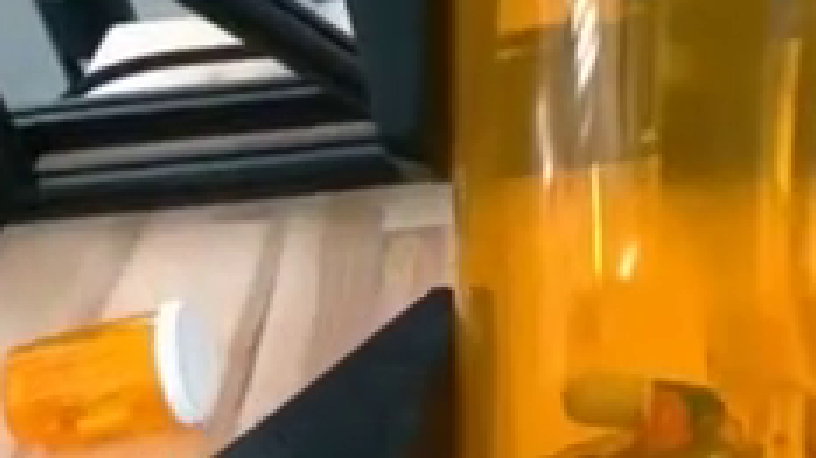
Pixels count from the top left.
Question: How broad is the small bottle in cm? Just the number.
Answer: 4.3

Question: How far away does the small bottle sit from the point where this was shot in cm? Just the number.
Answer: 41.1

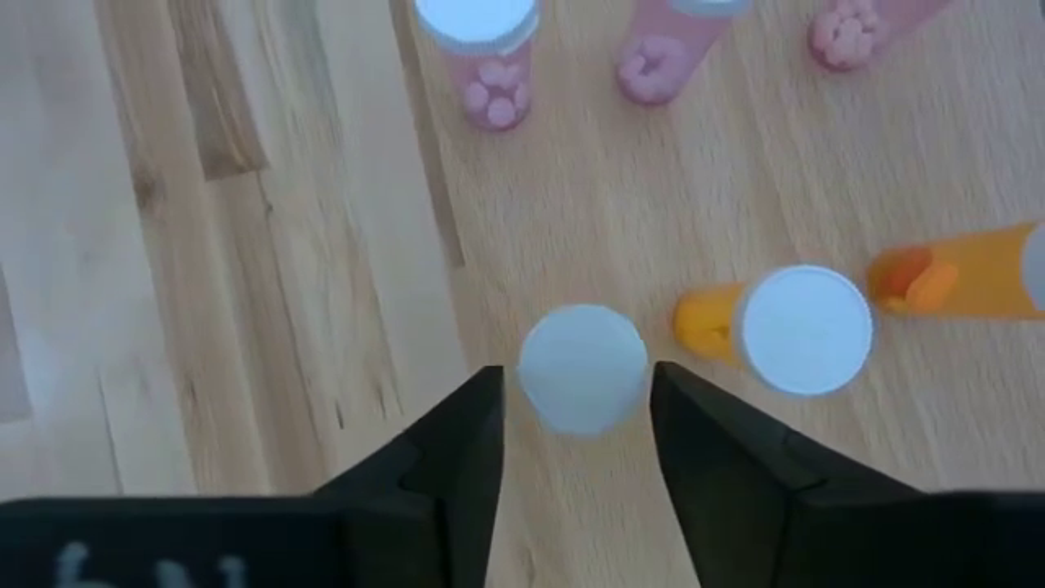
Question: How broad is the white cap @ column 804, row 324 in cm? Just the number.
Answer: 2.6

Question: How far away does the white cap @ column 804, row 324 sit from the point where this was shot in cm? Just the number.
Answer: 10.5

